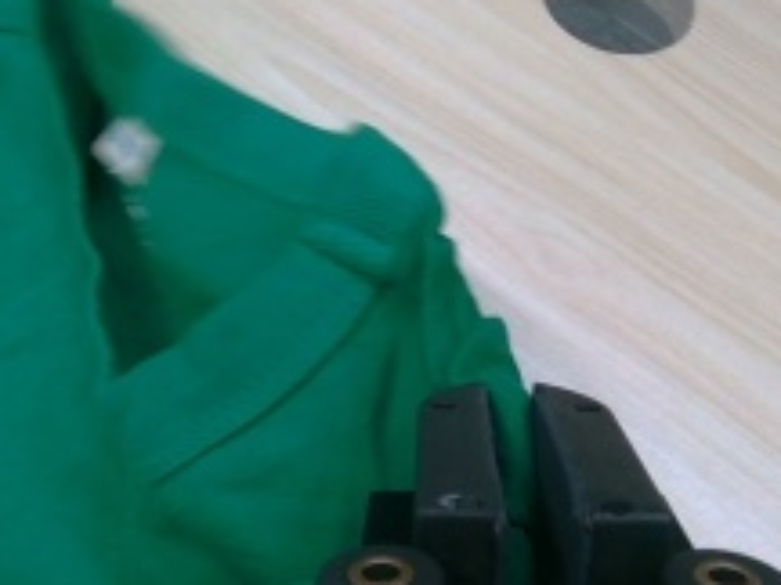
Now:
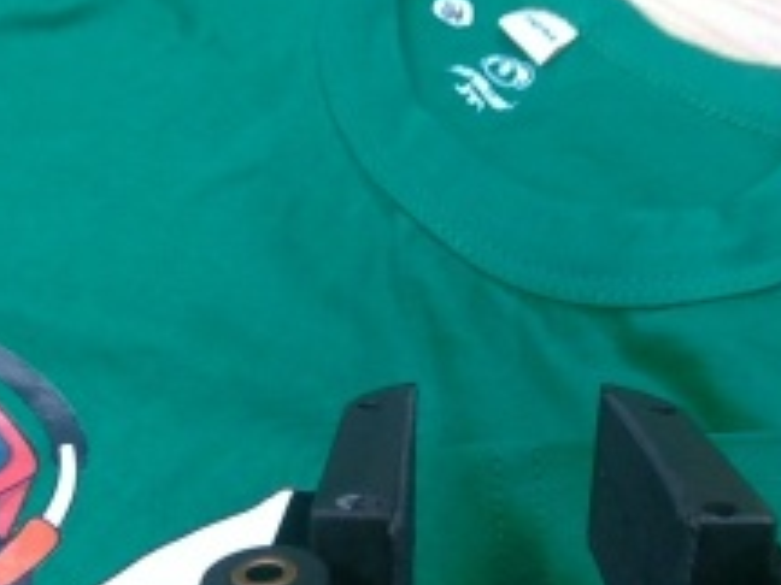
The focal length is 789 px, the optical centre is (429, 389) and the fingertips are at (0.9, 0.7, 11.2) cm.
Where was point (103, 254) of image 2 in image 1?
out of view
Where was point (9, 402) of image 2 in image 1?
out of view
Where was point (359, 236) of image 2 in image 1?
[105, 413]
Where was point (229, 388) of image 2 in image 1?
out of view
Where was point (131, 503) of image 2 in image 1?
out of view
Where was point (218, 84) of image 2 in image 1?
out of view
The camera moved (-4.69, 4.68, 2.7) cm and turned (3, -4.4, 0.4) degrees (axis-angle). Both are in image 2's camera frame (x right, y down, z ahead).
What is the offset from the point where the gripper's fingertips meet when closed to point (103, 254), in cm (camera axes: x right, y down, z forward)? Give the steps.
Same point in image 1: out of view, so can't triangulate
Estimated depth ≈ 15.8 cm
Right of the camera = (x − centre x) × depth / focal length = (103 − 429) × 15.8 / 789 = -6.5 cm
Down from the camera = (y − centre y) × depth / focal length = (254 − 389) × 15.8 / 789 = -2.7 cm
Offset = (right, down, depth) − fingertips = (-6.5, -2.7, 15.8) − (0.9, 0.7, 11.2) = (-7.4, -3.4, 4.6) cm
Between the fingers? no
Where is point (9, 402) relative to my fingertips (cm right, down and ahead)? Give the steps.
Same point in image 1: out of view, so can't triangulate
Estimated depth ≈ 14.4 cm
Right of the camera = (x − centre x) × depth / focal length = (9 − 429) × 14.4 / 789 = -7.7 cm
Down from the camera = (y − centre y) × depth / focal length = (402 − 389) × 14.4 / 789 = 0.2 cm
Offset = (right, down, depth) − fingertips = (-7.7, 0.2, 14.4) − (0.9, 0.7, 11.2) = (-8.6, -0.5, 3.2) cm
Between the fingers? no
